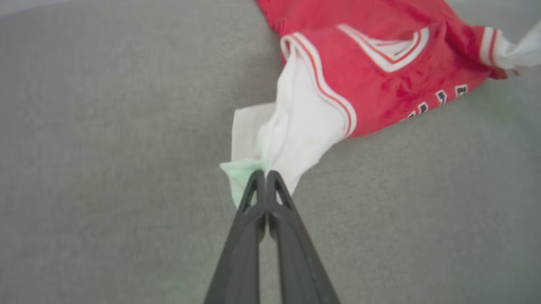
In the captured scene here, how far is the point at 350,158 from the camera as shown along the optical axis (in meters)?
0.237

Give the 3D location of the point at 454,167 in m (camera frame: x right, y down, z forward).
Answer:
(0.221, 0.018, 0.256)

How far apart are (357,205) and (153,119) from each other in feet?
0.759

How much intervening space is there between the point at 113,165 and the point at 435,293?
34.6 cm

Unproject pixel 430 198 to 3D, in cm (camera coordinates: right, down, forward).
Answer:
(17.6, 5.1, 23.7)

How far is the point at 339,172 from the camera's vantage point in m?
0.230

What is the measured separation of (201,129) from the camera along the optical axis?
0.747 feet

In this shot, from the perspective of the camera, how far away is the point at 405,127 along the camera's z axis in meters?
0.261

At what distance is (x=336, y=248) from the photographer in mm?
210

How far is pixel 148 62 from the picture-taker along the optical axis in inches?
9.87

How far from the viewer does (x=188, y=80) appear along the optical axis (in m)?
0.246

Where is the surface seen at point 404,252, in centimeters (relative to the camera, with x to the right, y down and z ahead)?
(13.4, 10.1, 21.8)

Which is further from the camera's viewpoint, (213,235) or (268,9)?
(268,9)

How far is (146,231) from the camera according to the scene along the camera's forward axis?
19.4cm

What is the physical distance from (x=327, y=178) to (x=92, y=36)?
0.341m

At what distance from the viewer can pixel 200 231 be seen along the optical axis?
198 millimetres

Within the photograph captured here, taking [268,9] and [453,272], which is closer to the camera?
[453,272]

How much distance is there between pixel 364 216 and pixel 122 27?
1.224ft

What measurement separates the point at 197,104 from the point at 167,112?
0.033 metres

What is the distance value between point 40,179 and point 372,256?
33.5 centimetres

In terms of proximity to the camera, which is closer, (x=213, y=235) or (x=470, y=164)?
(x=213, y=235)
